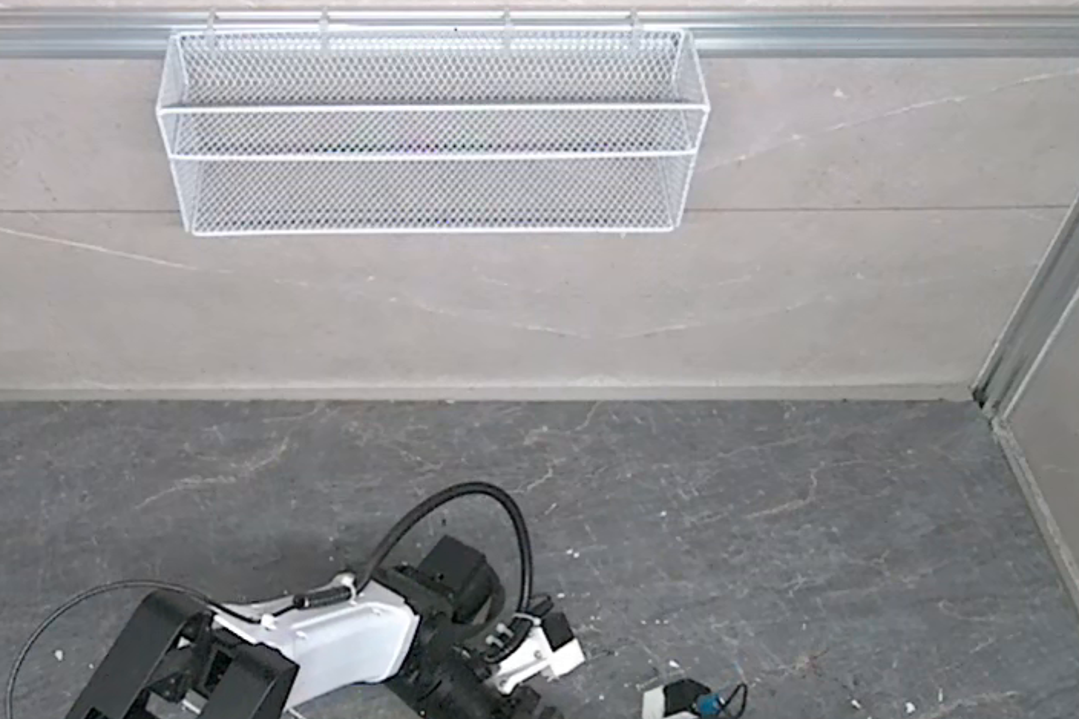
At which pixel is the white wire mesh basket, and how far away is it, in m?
(258, 144), 0.903 m
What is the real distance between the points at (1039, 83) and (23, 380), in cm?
105.5
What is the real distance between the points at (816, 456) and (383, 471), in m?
0.458
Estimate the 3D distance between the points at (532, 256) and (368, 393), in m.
0.242
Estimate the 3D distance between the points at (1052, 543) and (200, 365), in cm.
92.8
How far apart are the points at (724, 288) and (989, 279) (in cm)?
27.5
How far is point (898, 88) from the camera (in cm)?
99.6
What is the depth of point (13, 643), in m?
1.035
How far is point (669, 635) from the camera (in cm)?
103.7
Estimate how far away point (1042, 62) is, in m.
0.980
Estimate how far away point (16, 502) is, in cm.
114.6
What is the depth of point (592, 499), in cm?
114.8
